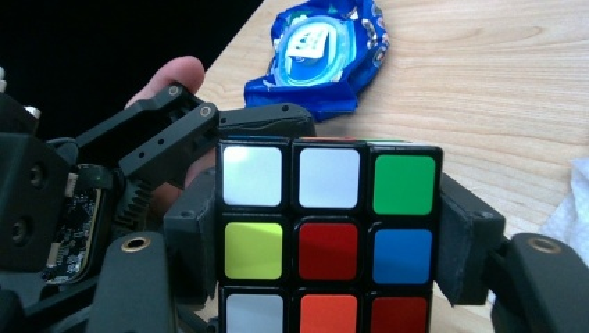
Please give distance of pixel (x=222, y=117) from pixel (x=32, y=290). (in centimetres) Leave out the unit.

9.4

Distance from pixel (x=359, y=114) to pixel (x=128, y=144) (centimetres)? Leave out the unit.

19.5

I'm wondering how far pixel (x=414, y=175) is from pixel (x=441, y=138). (in centimetres) Leave out the unit.

16.0

